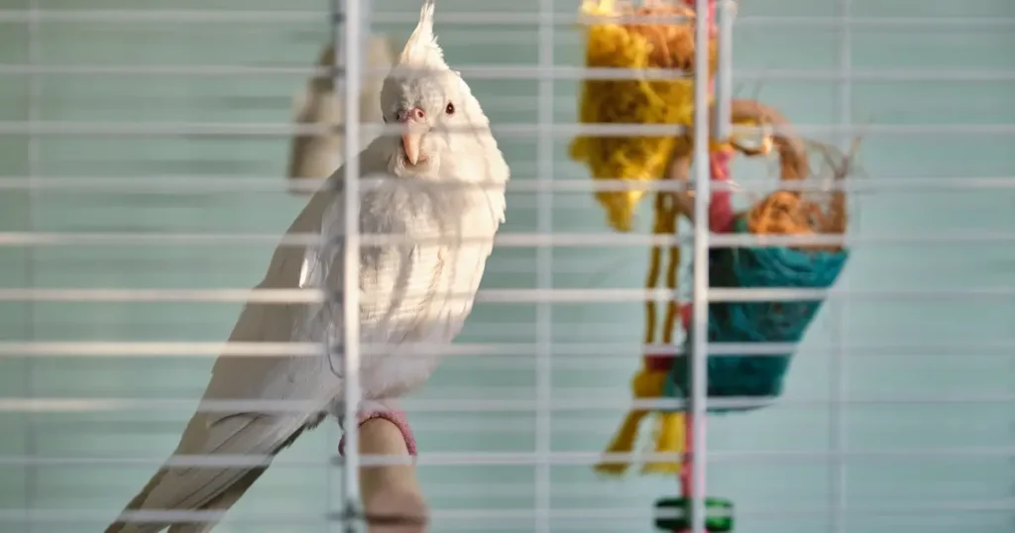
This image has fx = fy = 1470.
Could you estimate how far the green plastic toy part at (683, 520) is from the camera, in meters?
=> 0.604 meters
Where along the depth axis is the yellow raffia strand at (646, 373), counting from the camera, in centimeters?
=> 72.0 centimeters
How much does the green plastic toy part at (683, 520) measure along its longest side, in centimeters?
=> 3.2 centimeters
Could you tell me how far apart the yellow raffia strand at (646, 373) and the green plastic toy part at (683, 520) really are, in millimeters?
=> 126 millimeters
